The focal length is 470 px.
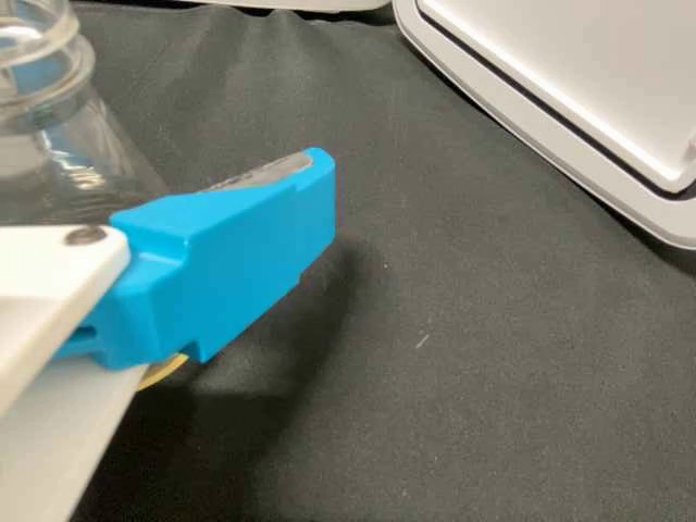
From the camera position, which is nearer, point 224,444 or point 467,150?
point 224,444

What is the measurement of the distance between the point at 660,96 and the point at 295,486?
0.746ft

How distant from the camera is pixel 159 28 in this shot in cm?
31.8

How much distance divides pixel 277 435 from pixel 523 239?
0.15 meters

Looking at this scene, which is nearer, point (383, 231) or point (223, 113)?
point (383, 231)

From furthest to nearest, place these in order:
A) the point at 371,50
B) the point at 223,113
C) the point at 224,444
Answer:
1. the point at 371,50
2. the point at 223,113
3. the point at 224,444

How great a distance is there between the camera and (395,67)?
327mm

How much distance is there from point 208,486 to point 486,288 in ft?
0.47

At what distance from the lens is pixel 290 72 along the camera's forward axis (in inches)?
12.08

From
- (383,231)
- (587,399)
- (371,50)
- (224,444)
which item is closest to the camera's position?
(224,444)

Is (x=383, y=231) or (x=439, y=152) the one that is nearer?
(x=383, y=231)

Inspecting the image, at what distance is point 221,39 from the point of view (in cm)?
31.9

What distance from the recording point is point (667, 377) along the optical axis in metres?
0.20

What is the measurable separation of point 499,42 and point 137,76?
0.21m

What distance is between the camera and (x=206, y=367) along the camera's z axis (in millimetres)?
182

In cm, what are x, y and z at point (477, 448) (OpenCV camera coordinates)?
(4.9, 6.9, 17.5)

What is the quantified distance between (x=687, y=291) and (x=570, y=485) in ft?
0.41

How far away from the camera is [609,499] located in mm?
170

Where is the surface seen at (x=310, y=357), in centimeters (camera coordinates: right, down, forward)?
(-1.3, 3.8, 18.9)

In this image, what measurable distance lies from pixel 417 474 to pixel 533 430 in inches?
1.97

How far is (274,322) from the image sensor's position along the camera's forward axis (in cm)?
19.7

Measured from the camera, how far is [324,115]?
0.935ft

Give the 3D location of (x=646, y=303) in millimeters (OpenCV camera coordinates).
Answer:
(143, 20, 225)
